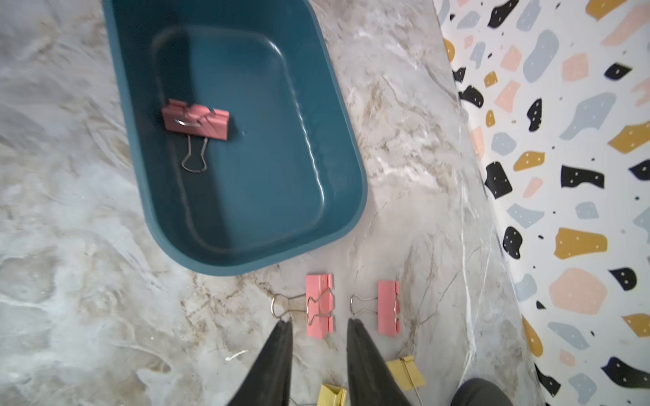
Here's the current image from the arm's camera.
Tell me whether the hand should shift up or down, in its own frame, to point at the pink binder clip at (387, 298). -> down
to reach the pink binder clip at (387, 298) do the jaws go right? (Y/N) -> Y
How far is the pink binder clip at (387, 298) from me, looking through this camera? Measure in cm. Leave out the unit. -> 24.7
